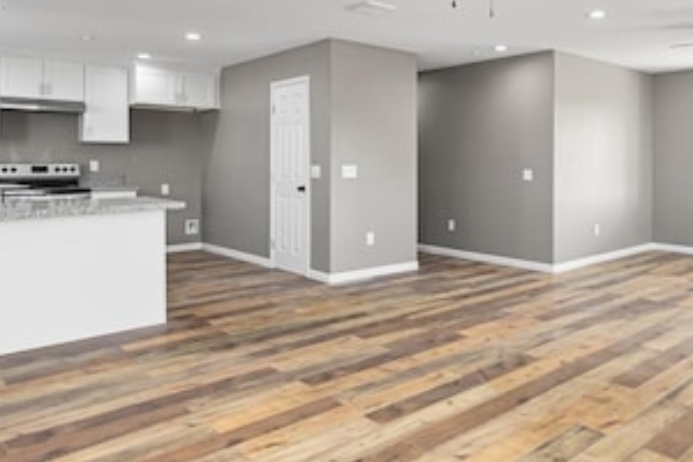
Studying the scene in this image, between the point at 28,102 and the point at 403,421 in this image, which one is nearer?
the point at 403,421

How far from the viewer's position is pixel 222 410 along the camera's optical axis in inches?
130

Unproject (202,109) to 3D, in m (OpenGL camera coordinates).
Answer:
(-1.81, 1.66, -8.60)

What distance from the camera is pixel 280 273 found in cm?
687

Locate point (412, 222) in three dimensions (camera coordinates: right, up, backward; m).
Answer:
(0.78, 0.11, -6.75)

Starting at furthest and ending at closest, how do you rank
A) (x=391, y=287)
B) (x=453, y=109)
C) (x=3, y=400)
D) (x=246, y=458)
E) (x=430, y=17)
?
(x=453, y=109)
(x=391, y=287)
(x=430, y=17)
(x=3, y=400)
(x=246, y=458)

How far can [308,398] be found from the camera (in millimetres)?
3336

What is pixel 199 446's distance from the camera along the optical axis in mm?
2906

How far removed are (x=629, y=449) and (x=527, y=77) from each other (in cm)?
486

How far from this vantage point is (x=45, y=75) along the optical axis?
7638mm

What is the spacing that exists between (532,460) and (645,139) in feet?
20.3

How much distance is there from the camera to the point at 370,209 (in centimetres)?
640

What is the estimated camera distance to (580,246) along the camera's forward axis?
661 centimetres

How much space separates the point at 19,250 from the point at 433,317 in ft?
9.01

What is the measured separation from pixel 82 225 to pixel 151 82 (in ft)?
12.7

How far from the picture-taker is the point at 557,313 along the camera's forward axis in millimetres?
4665

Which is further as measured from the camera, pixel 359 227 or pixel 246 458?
pixel 359 227

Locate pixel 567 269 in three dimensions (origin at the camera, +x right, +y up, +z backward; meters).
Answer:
(2.45, -0.43, -6.39)

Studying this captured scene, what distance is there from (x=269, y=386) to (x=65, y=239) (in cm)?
191

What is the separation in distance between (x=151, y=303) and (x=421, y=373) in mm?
2270

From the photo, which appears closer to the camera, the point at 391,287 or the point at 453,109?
the point at 391,287

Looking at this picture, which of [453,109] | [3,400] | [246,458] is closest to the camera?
[246,458]

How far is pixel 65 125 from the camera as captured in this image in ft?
27.0
